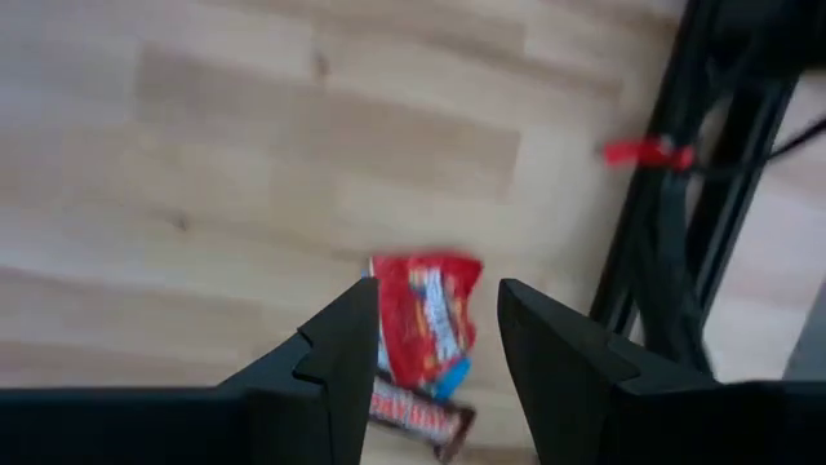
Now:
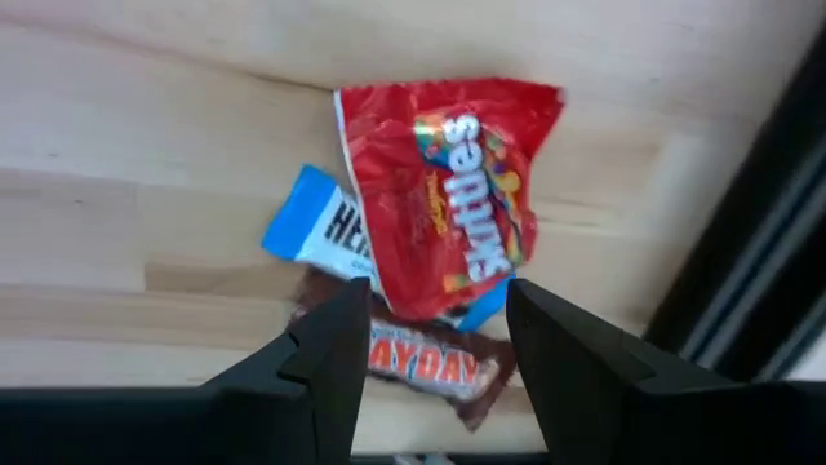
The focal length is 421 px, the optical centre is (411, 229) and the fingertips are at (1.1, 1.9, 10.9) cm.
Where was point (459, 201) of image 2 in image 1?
[427, 316]
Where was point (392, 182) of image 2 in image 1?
[397, 306]
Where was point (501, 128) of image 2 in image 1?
[449, 280]
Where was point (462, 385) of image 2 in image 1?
[437, 431]
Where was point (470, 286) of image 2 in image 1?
[439, 364]
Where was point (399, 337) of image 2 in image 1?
[398, 397]
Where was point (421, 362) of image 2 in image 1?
[411, 414]
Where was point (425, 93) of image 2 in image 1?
[414, 261]
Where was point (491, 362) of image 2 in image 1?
[455, 416]
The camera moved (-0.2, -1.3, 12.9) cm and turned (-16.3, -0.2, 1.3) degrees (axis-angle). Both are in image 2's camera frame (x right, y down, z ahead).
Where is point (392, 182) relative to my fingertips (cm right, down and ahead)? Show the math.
Same point in image 1: (397, 306)
Lens distortion: small
Corrected for the turn = (397, 306) rotated by (16.3, 0.2, -1.3) degrees = (399, 186)
Disparity in x = 399 - 392 = 7 px, too small to triangulate
Depth by eye ≈ 13.4 cm
Right of the camera = (x - centre x) × depth / focal length = (392 - 411) × 13.4 / 421 = -0.6 cm
Down from the camera = (y - centre y) × depth / focal length = (182 - 229) × 13.4 / 421 = -1.5 cm
From the fingertips = (right, down, depth) - fingertips = (-0.6, -1.5, 13.4) - (1.1, 1.9, 10.9) = (-1.7, -3.4, 2.5) cm
If I closed now, would that point be between the fingertips? no
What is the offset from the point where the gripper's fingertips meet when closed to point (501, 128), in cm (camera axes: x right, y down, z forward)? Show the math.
Same point in image 1: (449, 280)
Lens distortion: small
Corrected for the turn = (449, 280) rotated by (16.3, 0.2, -1.3) degrees = (451, 158)
Disparity in x = 451 - 501 = -50 px
Pixels from centre = 451 - 411 = 40 px
Depth = (focal length × move right - pixels from centre × move ahead) / disparity = (421 × (-0.2) - 40 × 12.9) / (-50) = (-84.2 - 516) / (-50) = -600.2 / (-50) = 12.0 cm
Right of the camera = (x - centre x) × depth / focal length = (501 - 411) × 12.0 / 421 = 2.6 cm
Down from the camera = (y - centre y) × depth / focal length = (128 - 229) × 12.0 / 421 = -2.9 cm
From the fingertips = (right, down, depth) - fingertips = (2.6, -2.9, 12.0) - (1.1, 1.9, 10.9) = (1.5, -4.8, 1.1) cm
If I closed now, would that point be between the fingertips? no
